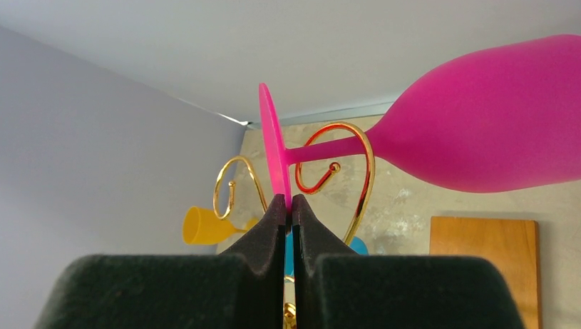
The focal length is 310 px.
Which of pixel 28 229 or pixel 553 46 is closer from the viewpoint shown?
pixel 553 46

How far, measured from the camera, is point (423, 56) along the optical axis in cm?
41.1

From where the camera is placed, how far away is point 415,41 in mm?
386

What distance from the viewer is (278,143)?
0.153 meters

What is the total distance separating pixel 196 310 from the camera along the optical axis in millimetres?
31

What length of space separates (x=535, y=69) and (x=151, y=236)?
867 millimetres

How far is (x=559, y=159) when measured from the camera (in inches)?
4.85

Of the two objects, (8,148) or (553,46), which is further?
(8,148)

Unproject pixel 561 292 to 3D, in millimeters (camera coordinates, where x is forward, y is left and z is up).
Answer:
(326, -292, -137)

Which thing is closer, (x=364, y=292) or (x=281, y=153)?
(x=364, y=292)

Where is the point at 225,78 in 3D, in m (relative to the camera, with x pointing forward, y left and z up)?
(0.644, 0.134, 0.178)

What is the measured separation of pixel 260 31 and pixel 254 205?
474mm

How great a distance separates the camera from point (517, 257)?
0.346 m

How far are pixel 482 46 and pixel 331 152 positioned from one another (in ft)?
1.073

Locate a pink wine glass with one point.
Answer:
(498, 128)

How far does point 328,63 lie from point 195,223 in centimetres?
45.1

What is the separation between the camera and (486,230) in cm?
37.6

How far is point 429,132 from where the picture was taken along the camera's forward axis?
139 mm
